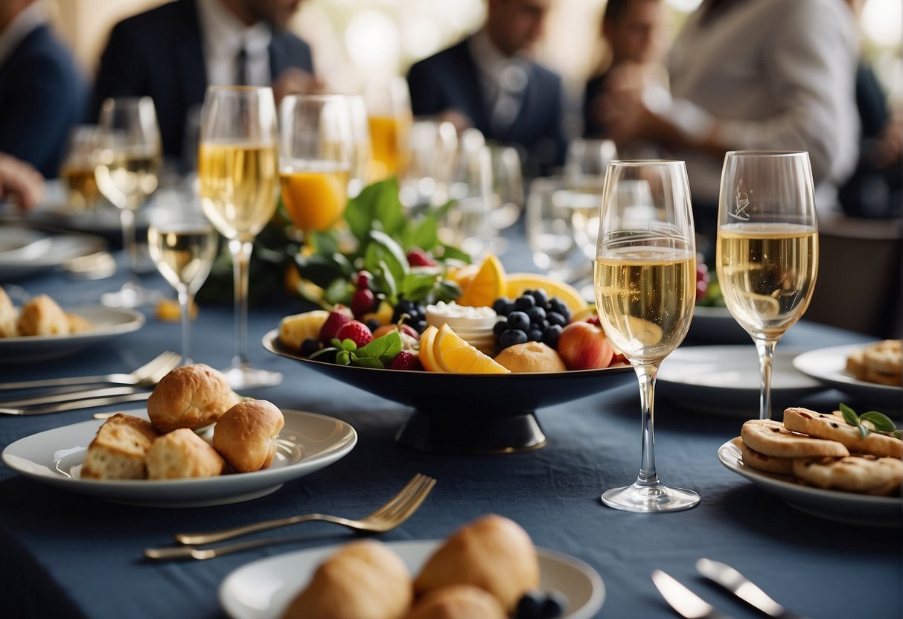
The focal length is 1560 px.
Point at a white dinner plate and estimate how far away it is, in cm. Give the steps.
Position in the image: (729, 380)
Edges: (659, 378), (823, 387)
Size in the image = sqrt((823 - 659)**2 + (387 - 378)**2) = 164 px
Physical size ~ 13.5 cm
Depth = focal length * physical size / size in the image = 1560 * 13.5 / 164 = 128.4 cm
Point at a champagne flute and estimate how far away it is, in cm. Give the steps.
Position in the image: (647, 297)
Edges: (644, 162), (649, 512)
Size in the image = sqrt((649 - 644)**2 + (512 - 162)**2) = 350 px
Physical size ~ 22.0 cm
Depth = focal length * physical size / size in the image = 1560 * 22.0 / 350 = 98.1 cm
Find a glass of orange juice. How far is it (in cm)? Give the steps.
Position in the image: (315, 158)
Edges: (315, 94), (315, 230)
Size in the image = 230 - 94 = 136 px
Physical size ~ 13.6 cm
Depth = focal length * physical size / size in the image = 1560 * 13.6 / 136 = 156.0 cm
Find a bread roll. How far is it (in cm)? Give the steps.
Position in the image: (484, 560)
Edges: (423, 566), (537, 556)
Size in the image = sqrt((537 - 423)**2 + (566 - 556)**2) = 114 px
Physical size ~ 5.7 cm
Depth = focal length * physical size / size in the image = 1560 * 5.7 / 114 = 78.0 cm
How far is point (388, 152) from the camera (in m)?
2.163
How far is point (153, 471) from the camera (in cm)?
95.9
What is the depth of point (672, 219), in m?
0.981
